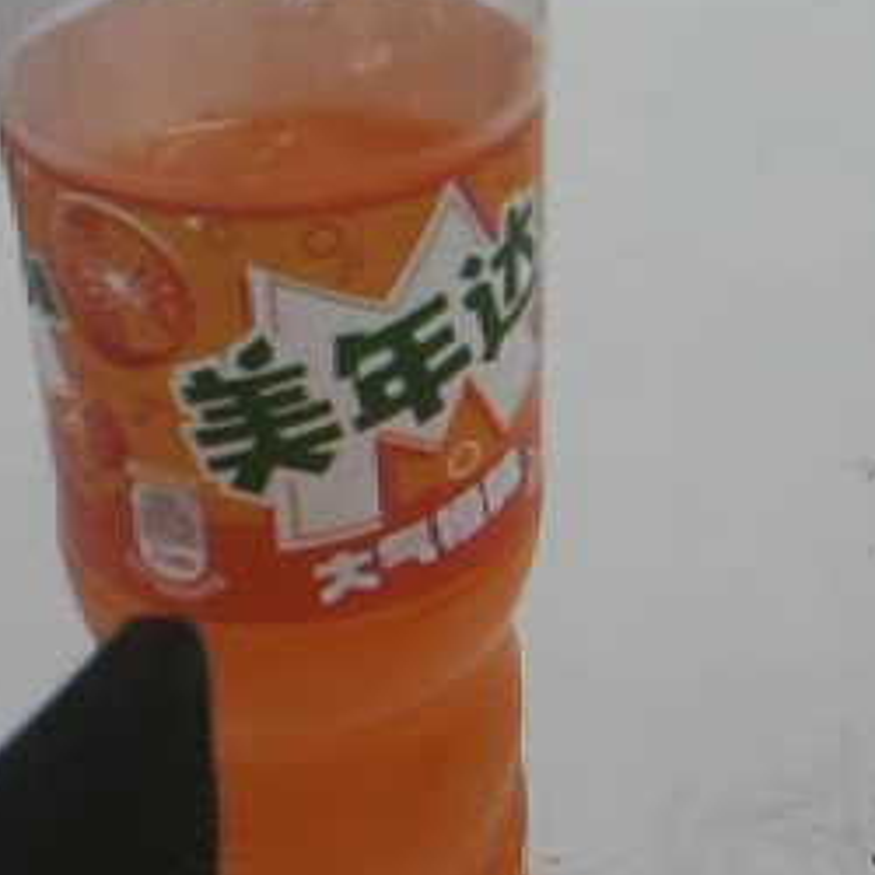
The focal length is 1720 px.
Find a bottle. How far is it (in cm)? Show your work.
Pixel: (271, 8)
Edges: (29, 287), (537, 287)
Size in pixels = 537 − 29 = 508 px
True size ≈ 5.4 cm
Depth = focal length × true size ÷ size in pixels = 1720 × 5.4 ÷ 508 = 18.3 cm
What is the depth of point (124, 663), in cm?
10.6
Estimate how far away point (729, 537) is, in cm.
36.9
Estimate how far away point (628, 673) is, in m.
0.332
